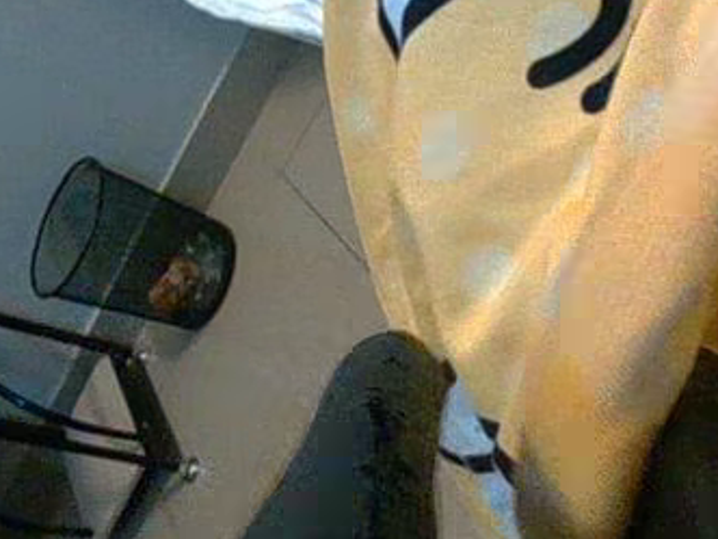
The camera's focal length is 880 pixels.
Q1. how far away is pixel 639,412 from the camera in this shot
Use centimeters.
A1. Pixel 639,412 sits about 6.6 cm away.

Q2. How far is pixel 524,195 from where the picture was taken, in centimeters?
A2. Maybe 11.3 cm.

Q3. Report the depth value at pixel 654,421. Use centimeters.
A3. 6.6 cm or so.

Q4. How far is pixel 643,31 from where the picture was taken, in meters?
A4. Looks like 0.076 m.

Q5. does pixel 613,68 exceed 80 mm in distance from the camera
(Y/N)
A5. Y

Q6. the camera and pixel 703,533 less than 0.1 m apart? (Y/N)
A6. Y

